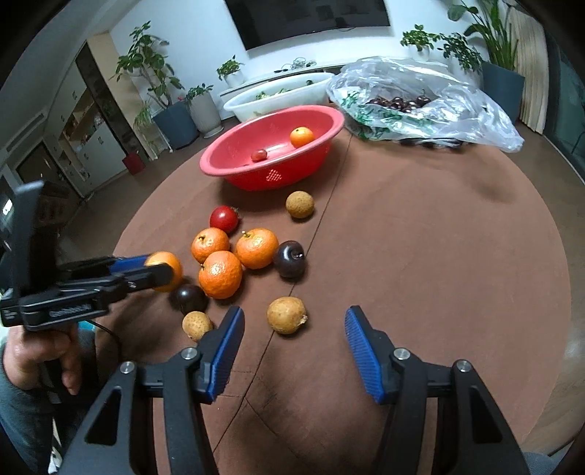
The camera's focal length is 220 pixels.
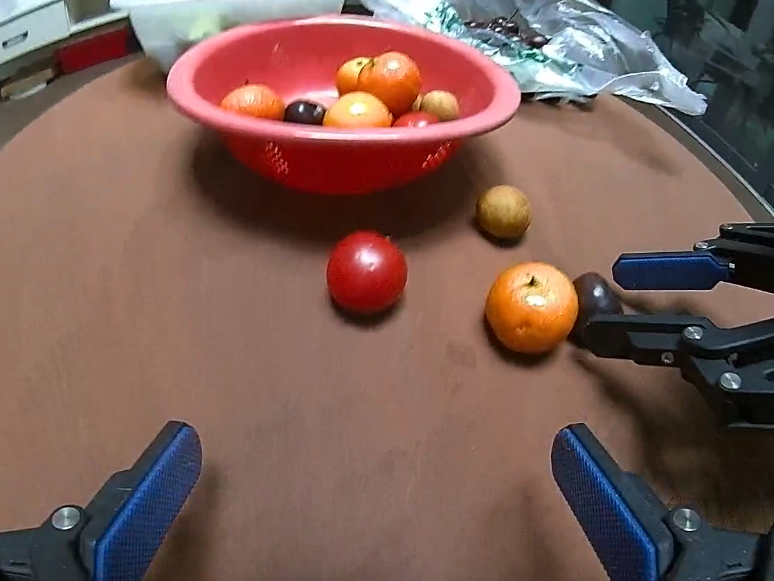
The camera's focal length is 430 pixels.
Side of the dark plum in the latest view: right.
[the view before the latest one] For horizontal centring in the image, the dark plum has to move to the right.
